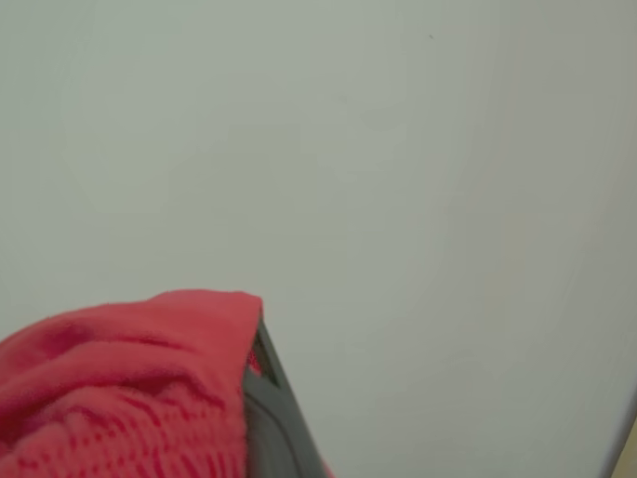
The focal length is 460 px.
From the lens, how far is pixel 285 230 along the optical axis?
1.602 feet

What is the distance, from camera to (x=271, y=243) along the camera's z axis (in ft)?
1.583

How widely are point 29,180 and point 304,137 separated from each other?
26.6 centimetres

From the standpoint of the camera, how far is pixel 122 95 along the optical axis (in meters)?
0.387

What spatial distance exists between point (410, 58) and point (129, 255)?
36.2 cm

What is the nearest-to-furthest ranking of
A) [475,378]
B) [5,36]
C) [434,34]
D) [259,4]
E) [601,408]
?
[5,36] → [259,4] → [434,34] → [475,378] → [601,408]

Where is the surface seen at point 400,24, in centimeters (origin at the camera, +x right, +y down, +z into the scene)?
(8.1, -22.1, 51.9)

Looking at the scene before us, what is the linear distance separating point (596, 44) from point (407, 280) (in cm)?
36.5

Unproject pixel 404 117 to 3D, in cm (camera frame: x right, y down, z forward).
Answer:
(9.0, -13.2, 54.1)

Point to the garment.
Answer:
(99, 435)

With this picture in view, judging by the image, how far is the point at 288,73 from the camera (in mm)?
465

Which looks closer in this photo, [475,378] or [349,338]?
[349,338]

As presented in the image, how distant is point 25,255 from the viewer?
360 millimetres

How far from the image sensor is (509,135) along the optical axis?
61.0cm

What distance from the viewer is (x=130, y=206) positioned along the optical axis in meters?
0.403

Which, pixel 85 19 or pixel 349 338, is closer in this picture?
pixel 85 19

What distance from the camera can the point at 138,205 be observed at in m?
0.406

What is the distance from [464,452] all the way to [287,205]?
0.487 metres
